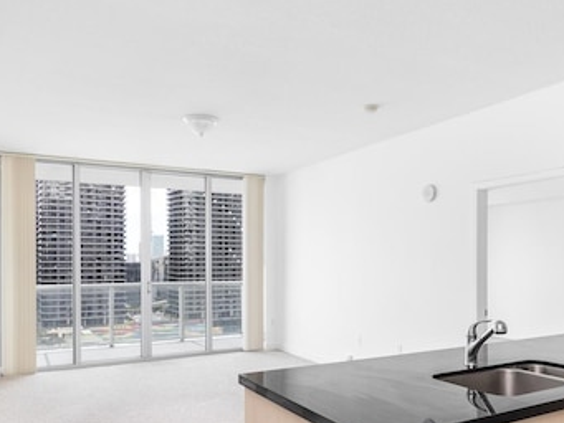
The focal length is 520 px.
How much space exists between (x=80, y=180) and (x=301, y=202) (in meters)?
2.86

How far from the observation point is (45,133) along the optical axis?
5.30 meters

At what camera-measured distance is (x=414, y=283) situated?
16.4ft

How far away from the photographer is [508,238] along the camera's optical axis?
602cm

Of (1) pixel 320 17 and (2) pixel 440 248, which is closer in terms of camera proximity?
(1) pixel 320 17

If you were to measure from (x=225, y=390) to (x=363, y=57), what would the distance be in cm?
353

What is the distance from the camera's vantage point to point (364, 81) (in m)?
3.82

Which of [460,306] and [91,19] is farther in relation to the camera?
[460,306]

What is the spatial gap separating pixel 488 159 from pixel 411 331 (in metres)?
1.80

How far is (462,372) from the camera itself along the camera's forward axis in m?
2.19

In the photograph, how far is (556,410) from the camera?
1662 millimetres

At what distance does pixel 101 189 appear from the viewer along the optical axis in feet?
22.6

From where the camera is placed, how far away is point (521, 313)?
579cm

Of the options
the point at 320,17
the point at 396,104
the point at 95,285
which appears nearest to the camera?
the point at 320,17

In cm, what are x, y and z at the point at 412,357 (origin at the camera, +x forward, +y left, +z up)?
(245, -63, -71)

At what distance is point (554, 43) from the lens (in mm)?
3136

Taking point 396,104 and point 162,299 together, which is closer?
point 396,104

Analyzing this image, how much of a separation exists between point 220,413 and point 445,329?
2.13 metres

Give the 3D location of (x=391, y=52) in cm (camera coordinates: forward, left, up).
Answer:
(330, -67, 96)

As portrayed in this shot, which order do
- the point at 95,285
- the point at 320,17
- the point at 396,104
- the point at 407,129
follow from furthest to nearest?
1. the point at 95,285
2. the point at 407,129
3. the point at 396,104
4. the point at 320,17

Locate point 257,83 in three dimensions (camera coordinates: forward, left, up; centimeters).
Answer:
(386, 17, 90)

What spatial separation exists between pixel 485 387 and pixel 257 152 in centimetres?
434

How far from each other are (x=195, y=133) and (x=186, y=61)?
139cm
